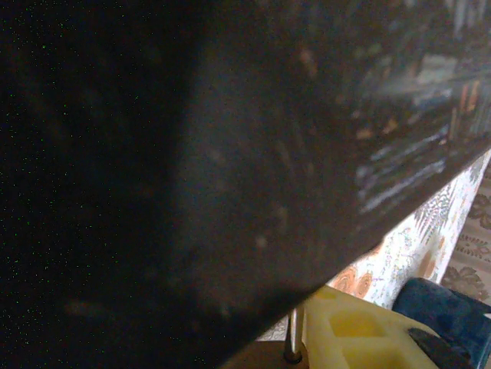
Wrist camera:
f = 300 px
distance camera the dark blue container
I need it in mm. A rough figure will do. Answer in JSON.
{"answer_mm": 296}
